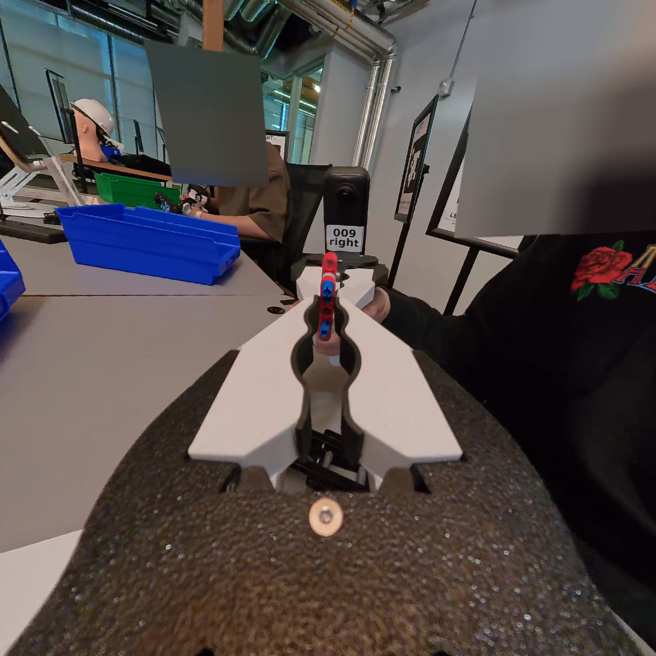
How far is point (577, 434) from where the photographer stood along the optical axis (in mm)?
275

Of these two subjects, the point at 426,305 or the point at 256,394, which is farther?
the point at 426,305

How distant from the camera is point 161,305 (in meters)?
0.463

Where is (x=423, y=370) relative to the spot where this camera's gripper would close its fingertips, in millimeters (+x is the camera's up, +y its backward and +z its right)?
(-28, 64, 31)

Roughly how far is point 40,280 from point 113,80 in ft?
22.599

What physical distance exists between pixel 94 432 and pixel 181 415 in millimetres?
239

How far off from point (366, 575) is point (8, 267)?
519mm

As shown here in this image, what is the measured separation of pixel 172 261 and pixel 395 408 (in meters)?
0.607

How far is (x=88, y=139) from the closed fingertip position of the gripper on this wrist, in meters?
2.781

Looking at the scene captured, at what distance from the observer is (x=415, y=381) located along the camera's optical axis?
8.4cm

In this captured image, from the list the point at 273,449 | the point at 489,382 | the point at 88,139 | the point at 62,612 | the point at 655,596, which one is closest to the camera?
the point at 62,612

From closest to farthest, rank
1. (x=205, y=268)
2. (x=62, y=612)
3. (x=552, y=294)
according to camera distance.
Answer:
(x=62, y=612), (x=552, y=294), (x=205, y=268)

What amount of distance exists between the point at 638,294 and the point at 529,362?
117 millimetres

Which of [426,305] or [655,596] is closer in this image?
[655,596]

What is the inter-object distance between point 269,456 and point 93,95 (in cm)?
755.5

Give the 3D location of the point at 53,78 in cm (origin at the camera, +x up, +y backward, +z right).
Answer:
(131.7, -145.1, -144.5)

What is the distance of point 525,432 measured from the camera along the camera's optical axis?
0.333 metres

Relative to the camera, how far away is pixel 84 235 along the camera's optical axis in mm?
523

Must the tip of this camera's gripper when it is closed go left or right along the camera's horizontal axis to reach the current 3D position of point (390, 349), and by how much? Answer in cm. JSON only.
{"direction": "right", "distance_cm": 2.2}

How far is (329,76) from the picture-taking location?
3270 millimetres

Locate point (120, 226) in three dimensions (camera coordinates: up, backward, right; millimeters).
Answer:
(190, -516, -390)

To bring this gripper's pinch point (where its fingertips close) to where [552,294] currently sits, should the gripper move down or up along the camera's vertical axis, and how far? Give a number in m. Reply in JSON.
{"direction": "up", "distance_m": 0.025}

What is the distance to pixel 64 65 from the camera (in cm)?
462.1

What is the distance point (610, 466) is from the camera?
0.814 feet

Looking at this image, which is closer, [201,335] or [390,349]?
[390,349]

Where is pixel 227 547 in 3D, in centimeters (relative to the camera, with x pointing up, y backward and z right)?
(-3.7, -4.6, -1.7)

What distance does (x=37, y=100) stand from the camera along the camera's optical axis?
4.707m
